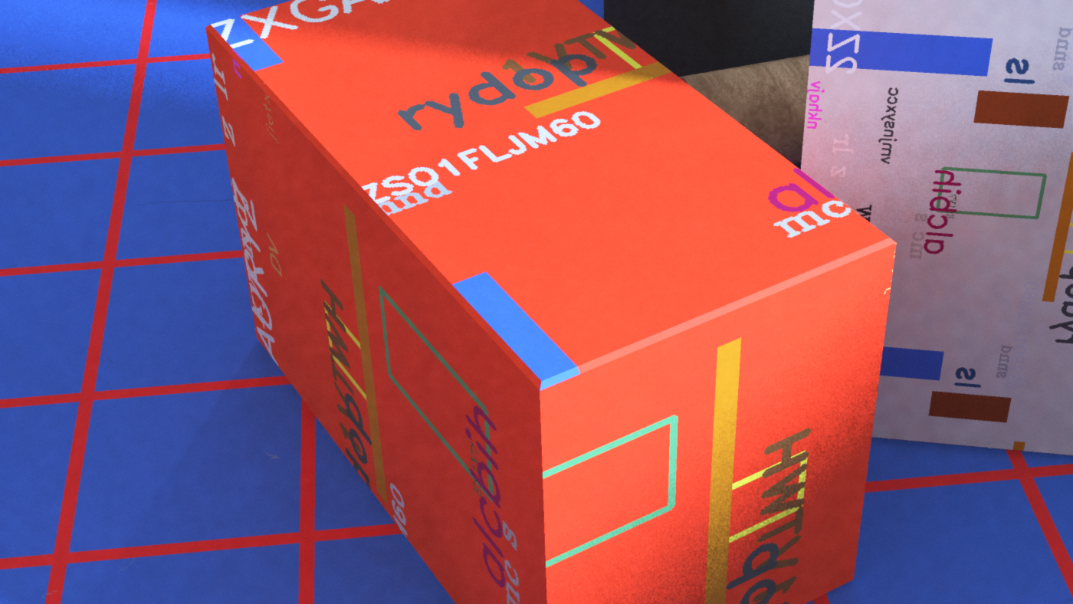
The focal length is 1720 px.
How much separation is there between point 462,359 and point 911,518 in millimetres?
106

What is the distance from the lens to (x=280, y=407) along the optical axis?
1.152ft

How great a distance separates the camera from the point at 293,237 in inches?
12.49

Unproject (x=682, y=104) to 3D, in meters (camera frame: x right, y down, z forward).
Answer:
(0.025, -0.034, 0.294)

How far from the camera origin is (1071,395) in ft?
1.06

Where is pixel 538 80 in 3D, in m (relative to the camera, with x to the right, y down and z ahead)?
(0.000, -0.039, 0.301)

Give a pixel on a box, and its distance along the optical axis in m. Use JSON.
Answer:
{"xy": [554, 301], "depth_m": 0.252}

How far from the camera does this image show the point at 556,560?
261 millimetres

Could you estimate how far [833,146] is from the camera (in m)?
0.30

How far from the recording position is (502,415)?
0.25m

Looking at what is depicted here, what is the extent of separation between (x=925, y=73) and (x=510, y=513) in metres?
0.10

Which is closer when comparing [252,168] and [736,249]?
[736,249]

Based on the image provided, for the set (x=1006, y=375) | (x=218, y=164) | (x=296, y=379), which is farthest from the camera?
(x=218, y=164)

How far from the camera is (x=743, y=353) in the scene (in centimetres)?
25.7

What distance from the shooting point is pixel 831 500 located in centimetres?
29.2

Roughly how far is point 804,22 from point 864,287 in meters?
0.17

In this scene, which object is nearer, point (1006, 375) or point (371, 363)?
point (371, 363)

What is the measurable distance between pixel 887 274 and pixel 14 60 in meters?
0.28
